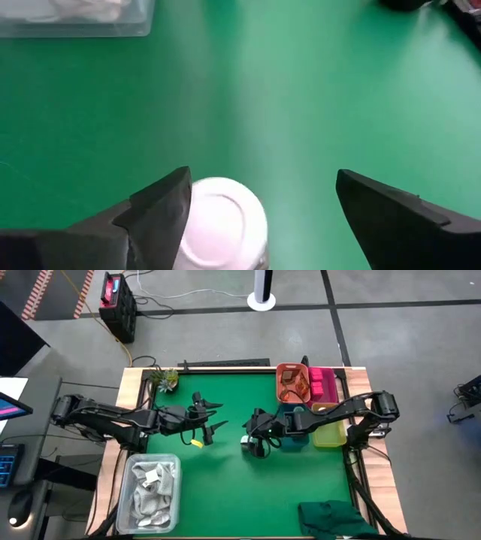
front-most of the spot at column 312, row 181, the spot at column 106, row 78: The spot at column 312, row 181
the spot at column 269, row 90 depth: 29 centimetres
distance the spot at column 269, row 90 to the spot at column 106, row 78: 19 centimetres
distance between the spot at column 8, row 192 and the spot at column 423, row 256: 30 centimetres
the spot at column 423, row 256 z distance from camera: 6 centimetres
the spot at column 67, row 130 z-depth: 25 centimetres
